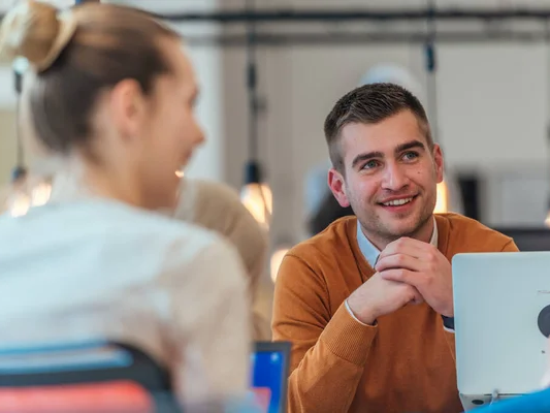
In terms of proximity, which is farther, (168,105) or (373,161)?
(373,161)

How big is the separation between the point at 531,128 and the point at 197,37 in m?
3.18

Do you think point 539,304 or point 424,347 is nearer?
point 539,304

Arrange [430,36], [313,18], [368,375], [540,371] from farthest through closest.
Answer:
[313,18]
[430,36]
[368,375]
[540,371]

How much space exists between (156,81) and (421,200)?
1494 mm

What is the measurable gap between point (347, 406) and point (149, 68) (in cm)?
134

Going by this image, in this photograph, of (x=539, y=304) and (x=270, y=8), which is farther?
(x=270, y=8)

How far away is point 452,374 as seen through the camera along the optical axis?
3.09 m

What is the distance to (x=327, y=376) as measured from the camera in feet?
9.55

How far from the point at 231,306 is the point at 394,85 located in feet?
6.06

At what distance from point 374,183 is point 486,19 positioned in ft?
21.0

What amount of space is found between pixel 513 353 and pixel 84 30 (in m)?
1.11

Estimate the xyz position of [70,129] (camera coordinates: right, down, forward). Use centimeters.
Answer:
(-26, -10, 183)

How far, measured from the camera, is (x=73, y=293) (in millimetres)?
1557

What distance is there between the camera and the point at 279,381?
2207mm

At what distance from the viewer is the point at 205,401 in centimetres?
157

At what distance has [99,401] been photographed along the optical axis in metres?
1.42

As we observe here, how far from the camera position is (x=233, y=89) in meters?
13.0

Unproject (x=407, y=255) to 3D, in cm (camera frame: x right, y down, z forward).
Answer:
(27, 10, 291)

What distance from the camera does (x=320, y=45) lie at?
1312 centimetres

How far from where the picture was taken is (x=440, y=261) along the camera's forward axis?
2898mm

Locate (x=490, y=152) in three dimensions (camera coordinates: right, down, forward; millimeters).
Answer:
(1952, -490, 12852)

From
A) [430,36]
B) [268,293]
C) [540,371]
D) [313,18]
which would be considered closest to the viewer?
[540,371]
